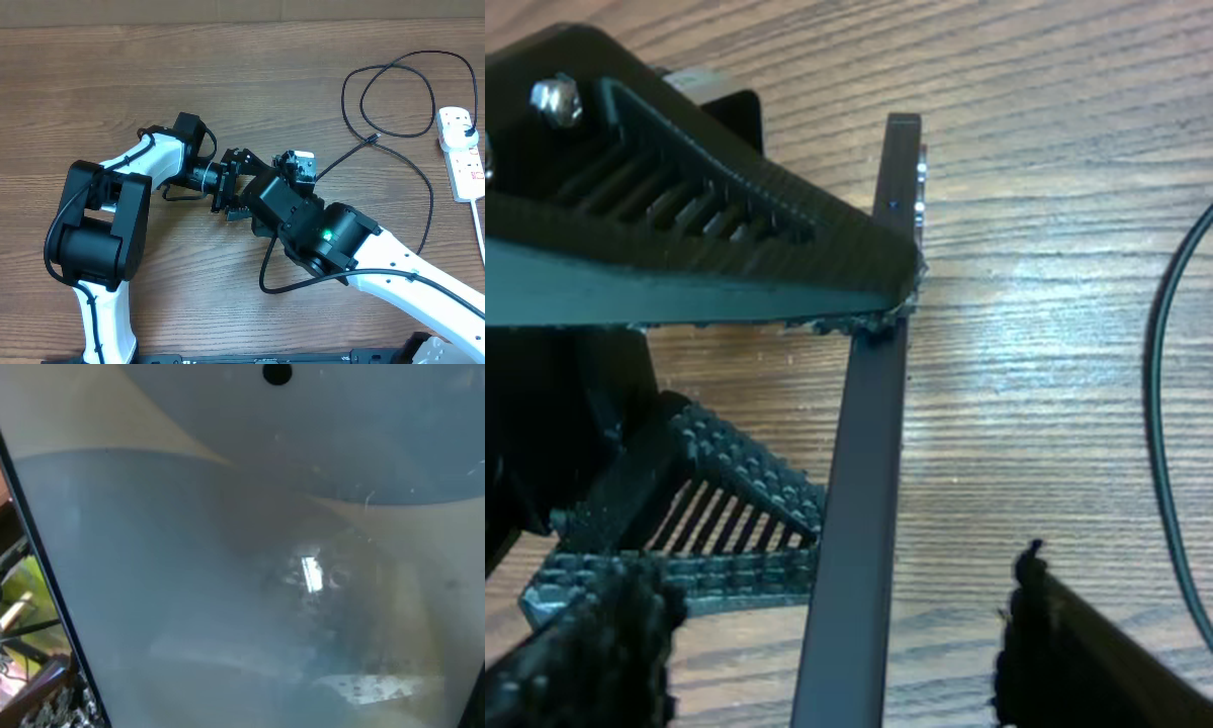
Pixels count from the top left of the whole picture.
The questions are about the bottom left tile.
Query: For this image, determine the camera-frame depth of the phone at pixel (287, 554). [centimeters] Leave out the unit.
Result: 6.7
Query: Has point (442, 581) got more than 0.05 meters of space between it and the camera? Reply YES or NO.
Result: YES.
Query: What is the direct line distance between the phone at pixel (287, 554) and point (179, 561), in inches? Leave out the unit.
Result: 0.6
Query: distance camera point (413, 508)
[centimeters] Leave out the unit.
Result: 6.0
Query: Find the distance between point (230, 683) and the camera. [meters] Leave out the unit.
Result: 0.084
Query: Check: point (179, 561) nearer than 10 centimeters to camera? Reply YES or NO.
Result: YES.
